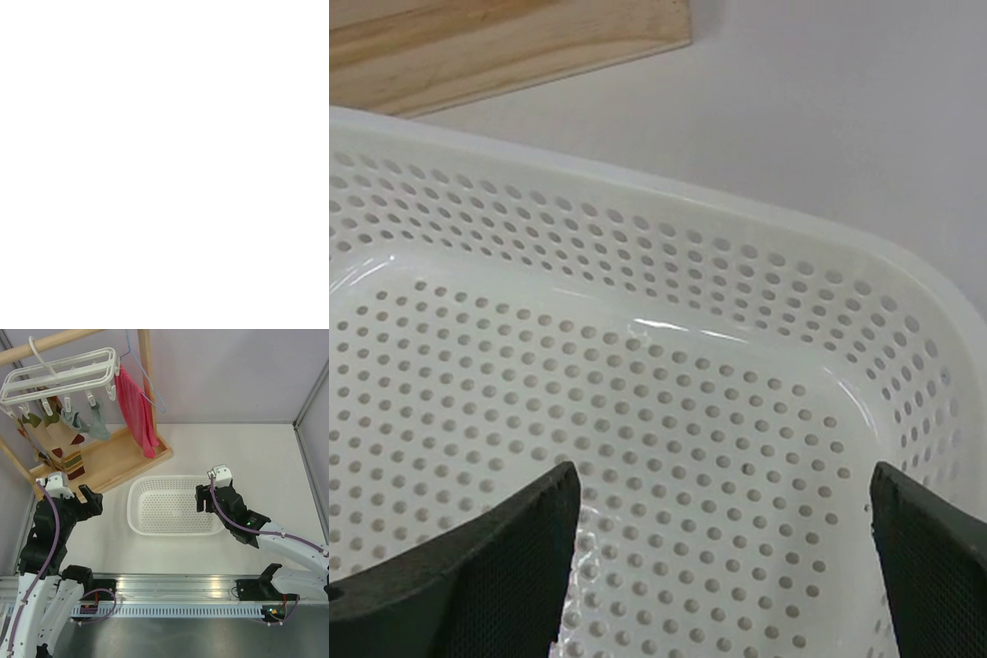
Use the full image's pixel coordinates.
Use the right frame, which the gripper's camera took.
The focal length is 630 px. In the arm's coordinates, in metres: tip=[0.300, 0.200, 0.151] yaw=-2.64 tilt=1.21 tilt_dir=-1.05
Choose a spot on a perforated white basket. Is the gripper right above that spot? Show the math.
Perforated white basket: at (926, 291)
Spot straight below the gripper: (742, 541)
Gap right in the picture ≈ 0.069 m
Gap up in the picture ≈ 0.075 m
Picture right, in the arm's axes = (cos(yaw), sin(yaw)) = (cos(-2.64), sin(-2.64)) = (-0.877, -0.481)
Picture up, in the arm's axes = (-sin(yaw), cos(yaw)) = (0.481, -0.877)
Move = gap right × picture right + gap up × picture up = 0.069 × (-0.877, -0.481) + 0.075 × (0.481, -0.877) = (-0.024, -0.099) m
New position = tip + move = (0.300, 0.200) + (-0.024, -0.099) = (0.276, 0.101) m
Distance to move = √((-0.024)² + (-0.099)²) = 0.102 m
Lined up (within 0.02 m)? 0.102 ≥ 0.02, so no
